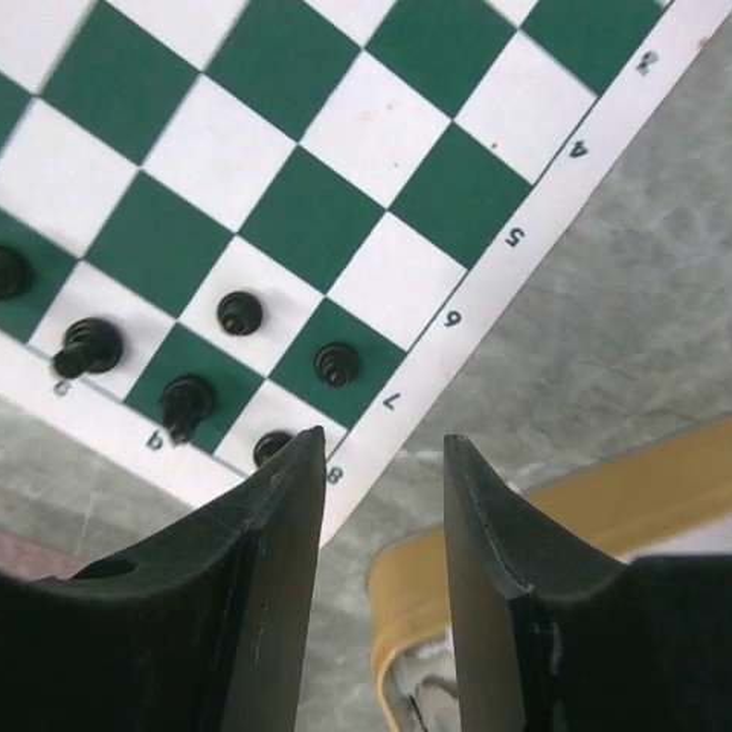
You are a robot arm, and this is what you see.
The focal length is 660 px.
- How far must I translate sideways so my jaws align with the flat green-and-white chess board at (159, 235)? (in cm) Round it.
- left by 8 centimetres
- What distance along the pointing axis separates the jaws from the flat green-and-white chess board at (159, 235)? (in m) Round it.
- 0.10 metres
